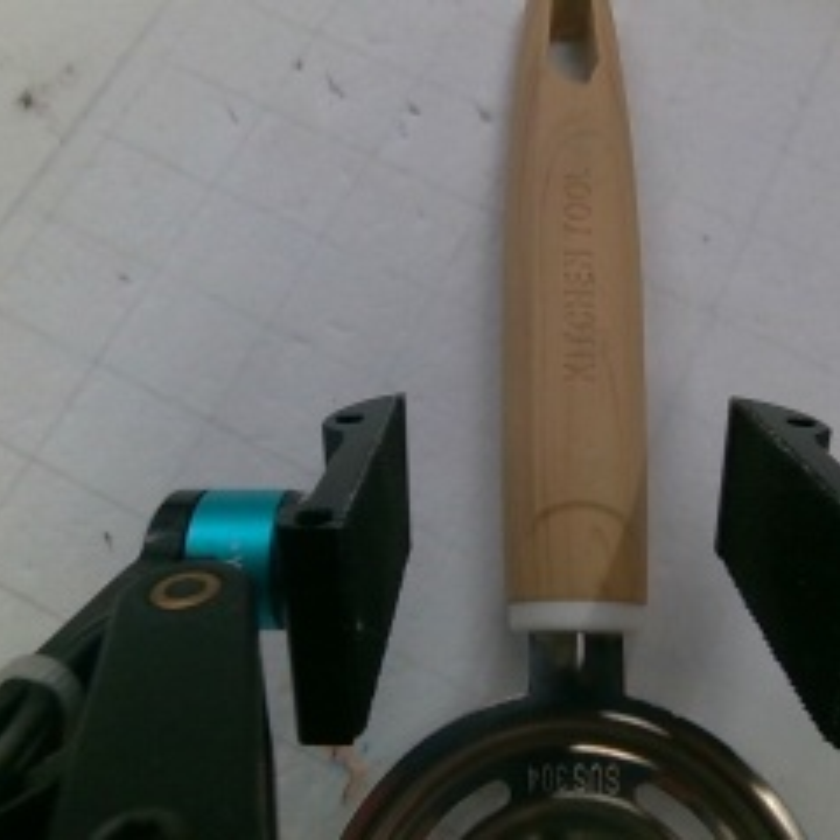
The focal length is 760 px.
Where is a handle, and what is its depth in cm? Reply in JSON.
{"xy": [572, 288], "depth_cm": 12.1}
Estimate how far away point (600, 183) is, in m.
0.128
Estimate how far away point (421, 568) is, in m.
0.126
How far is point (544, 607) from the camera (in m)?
0.107
